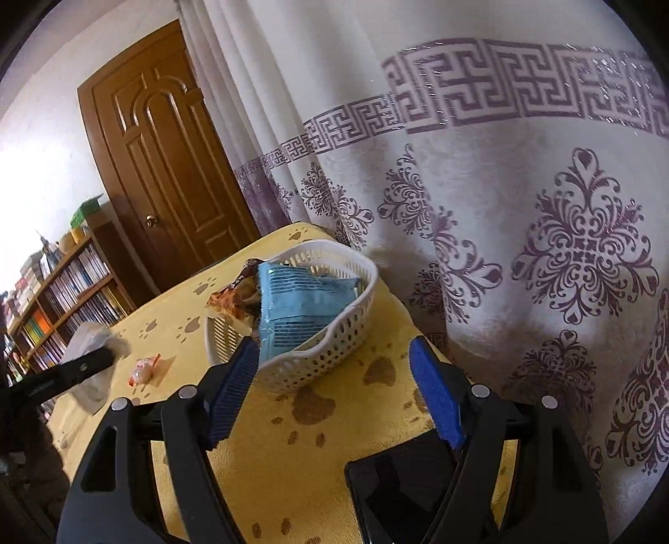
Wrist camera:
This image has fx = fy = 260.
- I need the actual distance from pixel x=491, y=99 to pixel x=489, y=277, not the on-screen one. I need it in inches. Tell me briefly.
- Around 4.4 in.
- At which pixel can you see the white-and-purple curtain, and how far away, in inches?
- x=501, y=209, 4.8 in
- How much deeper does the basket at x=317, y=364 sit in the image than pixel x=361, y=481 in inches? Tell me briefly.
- About 2.9 in further away.
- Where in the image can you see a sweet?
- x=144, y=368
